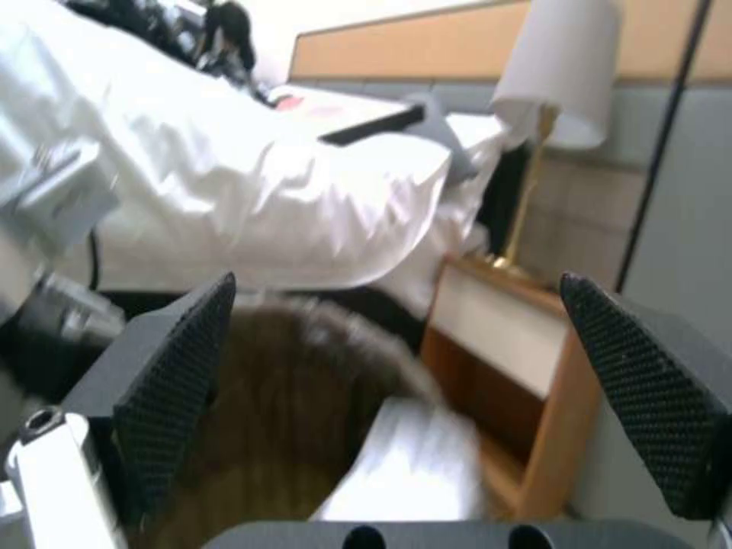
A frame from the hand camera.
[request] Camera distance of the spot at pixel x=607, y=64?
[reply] The camera is 90.8 centimeters from the spot at pixel x=607, y=64.
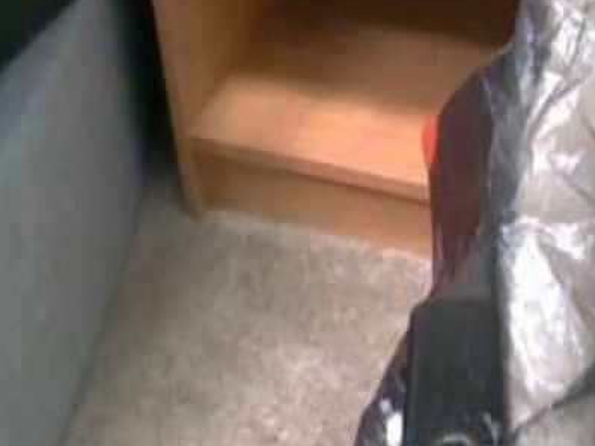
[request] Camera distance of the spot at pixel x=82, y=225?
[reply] The camera is 56.4 centimeters from the spot at pixel x=82, y=225.
